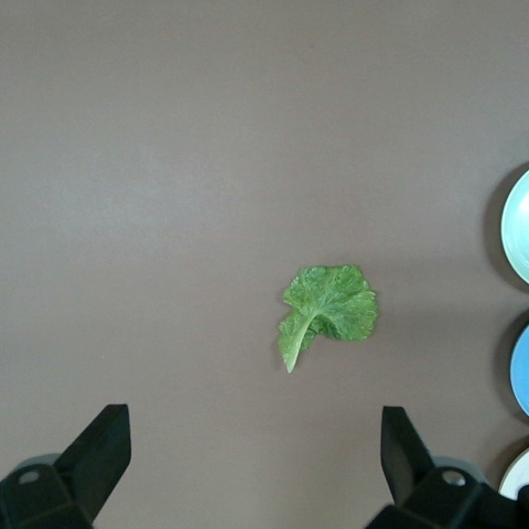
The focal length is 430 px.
left or right of the gripper, the lettuce near [331, 298]? Tell me briefly.
The lateral correction needed for the lettuce near [331, 298] is to the right.
Depth estimate for the lettuce near [331, 298], please. Tell me briefly.
Along the camera's viewing axis, the lettuce near [331, 298] is 604 mm out.
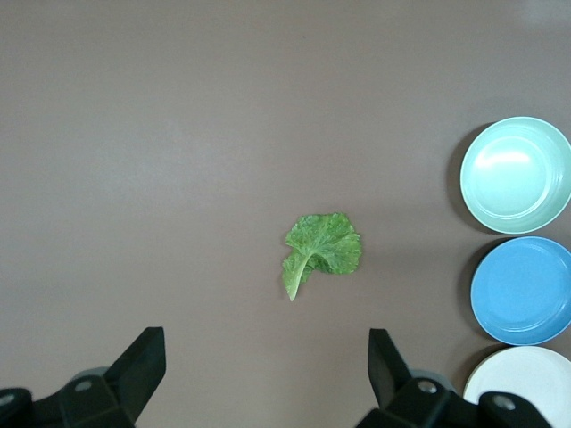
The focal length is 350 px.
left or right of the gripper, the lettuce near [324, 241]? Tell me briefly.
The lateral correction needed for the lettuce near [324, 241] is to the right.
Depth estimate for the lettuce near [324, 241], please. Tell me briefly.
Along the camera's viewing axis, the lettuce near [324, 241] is 604 mm out.
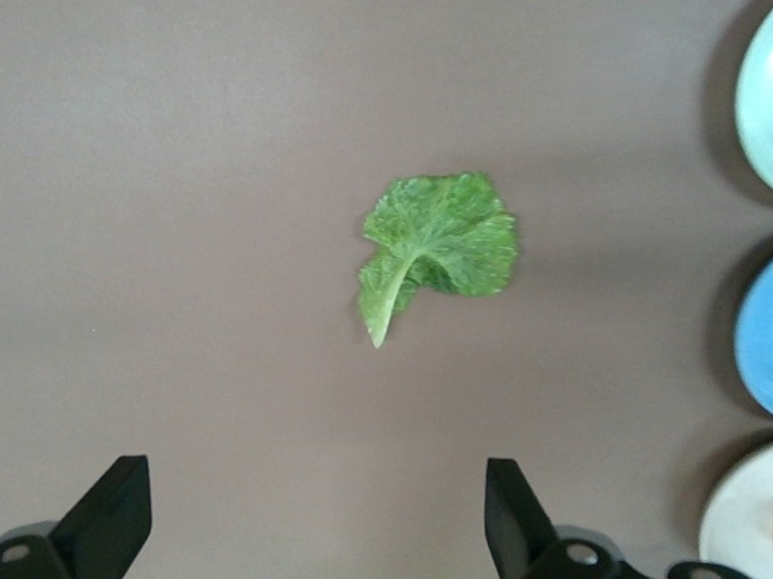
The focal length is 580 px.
left or right of the gripper, the lettuce near [442, 228]? Tell me briefly.
The lateral correction needed for the lettuce near [442, 228] is to the right.
Depth estimate for the lettuce near [442, 228], please. Tell me briefly.
Along the camera's viewing axis, the lettuce near [442, 228] is 496 mm out.
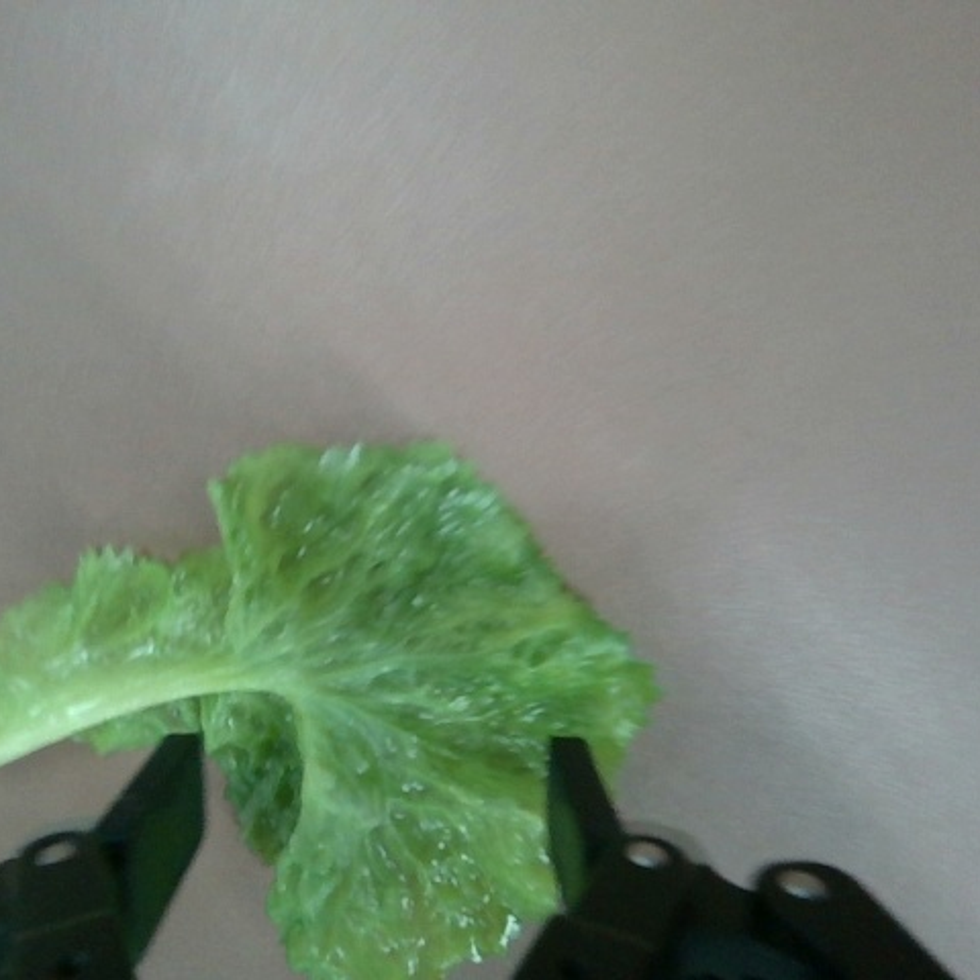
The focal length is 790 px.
Depth estimate for the lettuce near [378, 654], please. Tell me briefly.
Along the camera's viewing axis, the lettuce near [378, 654] is 184 mm out.
